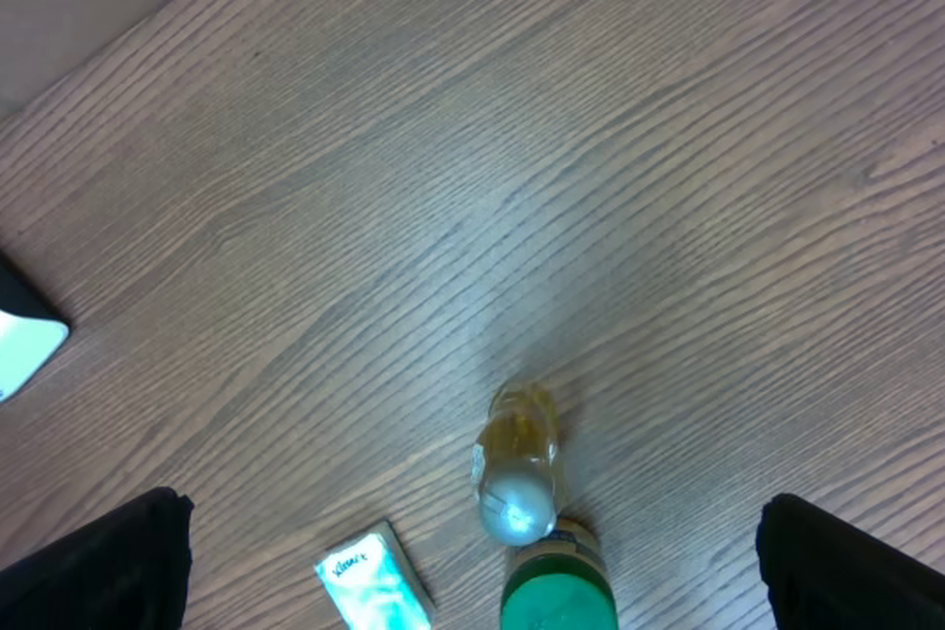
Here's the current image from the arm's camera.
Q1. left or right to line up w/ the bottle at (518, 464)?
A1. Easy: right.

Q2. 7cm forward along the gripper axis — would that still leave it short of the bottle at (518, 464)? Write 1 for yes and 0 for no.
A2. 1

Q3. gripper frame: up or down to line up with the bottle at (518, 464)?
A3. You'd move down.

